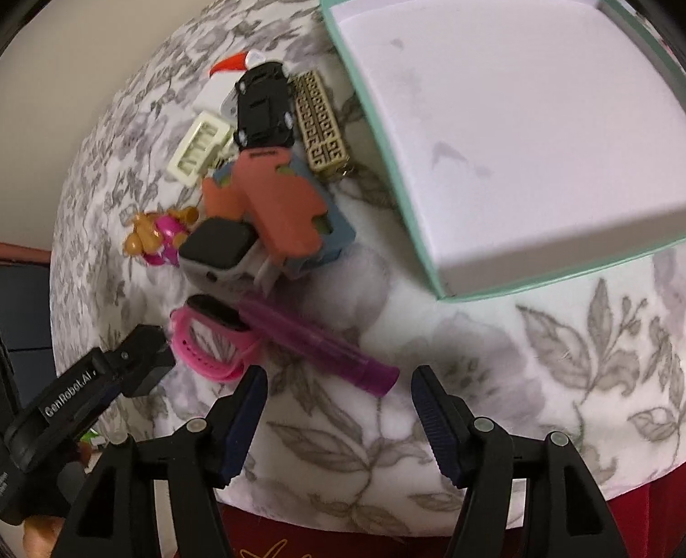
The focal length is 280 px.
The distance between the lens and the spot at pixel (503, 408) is 10 cm.
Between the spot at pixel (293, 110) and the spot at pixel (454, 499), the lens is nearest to the spot at pixel (454, 499).
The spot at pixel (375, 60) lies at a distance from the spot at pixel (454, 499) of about 26 cm.
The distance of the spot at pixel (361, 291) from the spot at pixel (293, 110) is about 11 cm.
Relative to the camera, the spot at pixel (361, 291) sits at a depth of 13 cm.
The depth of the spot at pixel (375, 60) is 14 cm.
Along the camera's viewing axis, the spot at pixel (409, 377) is 12 cm out.
